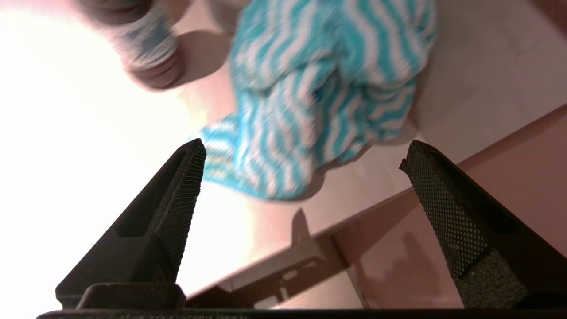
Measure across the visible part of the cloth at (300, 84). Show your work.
Physical size ≈ 16.9 cm
Edge pixels: (229, 59), (403, 121)
Size in the image = √((403 - 229)² + (121 - 59)²) = 185 px
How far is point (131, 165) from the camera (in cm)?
29.6
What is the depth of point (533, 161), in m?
0.229
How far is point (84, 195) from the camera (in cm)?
28.5
